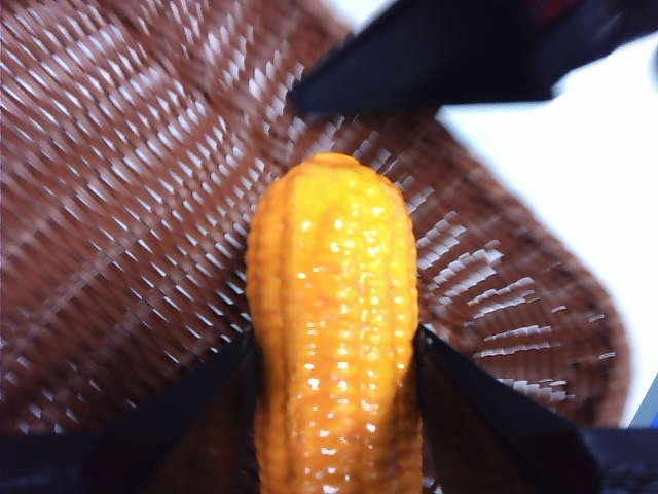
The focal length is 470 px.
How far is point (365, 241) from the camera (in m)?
0.118
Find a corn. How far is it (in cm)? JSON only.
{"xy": [334, 309], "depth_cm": 11.2}
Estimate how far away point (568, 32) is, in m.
0.132
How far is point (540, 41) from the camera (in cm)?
13.5
